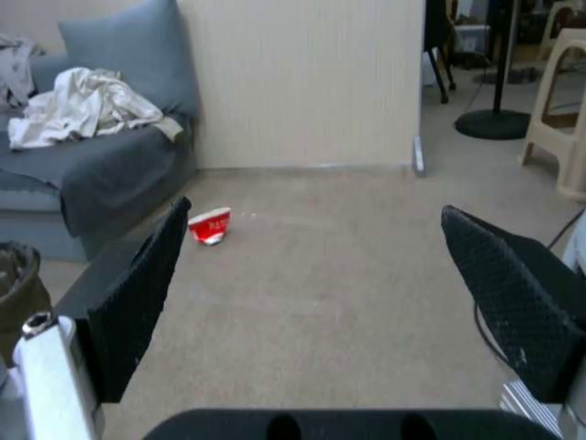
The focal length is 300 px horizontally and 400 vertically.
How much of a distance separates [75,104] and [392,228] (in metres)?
1.355

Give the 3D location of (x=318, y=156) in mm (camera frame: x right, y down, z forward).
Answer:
(126, -247, 1496)

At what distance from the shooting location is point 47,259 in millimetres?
1147

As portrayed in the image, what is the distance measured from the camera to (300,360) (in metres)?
0.659

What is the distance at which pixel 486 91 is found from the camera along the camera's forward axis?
7.513 feet

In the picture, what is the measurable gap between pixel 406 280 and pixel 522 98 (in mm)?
1923

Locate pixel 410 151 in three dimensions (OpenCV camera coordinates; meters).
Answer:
(0.542, -0.245, 1.372)

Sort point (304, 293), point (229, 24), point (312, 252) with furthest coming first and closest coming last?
point (229, 24), point (312, 252), point (304, 293)

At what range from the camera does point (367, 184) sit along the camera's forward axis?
129.3cm

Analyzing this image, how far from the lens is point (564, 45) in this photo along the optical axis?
1.023 metres

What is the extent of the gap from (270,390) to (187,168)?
118.2cm

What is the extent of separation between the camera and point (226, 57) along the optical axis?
144.2cm

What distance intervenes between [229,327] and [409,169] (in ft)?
3.281

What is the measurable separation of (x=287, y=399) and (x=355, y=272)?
0.369 meters

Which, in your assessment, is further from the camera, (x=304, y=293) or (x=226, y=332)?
(x=304, y=293)

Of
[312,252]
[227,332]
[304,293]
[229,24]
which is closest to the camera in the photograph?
[227,332]

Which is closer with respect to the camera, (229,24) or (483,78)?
(229,24)

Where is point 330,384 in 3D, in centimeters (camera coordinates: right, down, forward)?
(7.6, 24.7, 60.6)

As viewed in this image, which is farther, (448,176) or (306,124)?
(306,124)

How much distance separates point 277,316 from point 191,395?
0.244 metres

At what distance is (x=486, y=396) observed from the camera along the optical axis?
0.548 m

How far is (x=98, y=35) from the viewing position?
139.9 cm

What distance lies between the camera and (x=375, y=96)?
1331mm
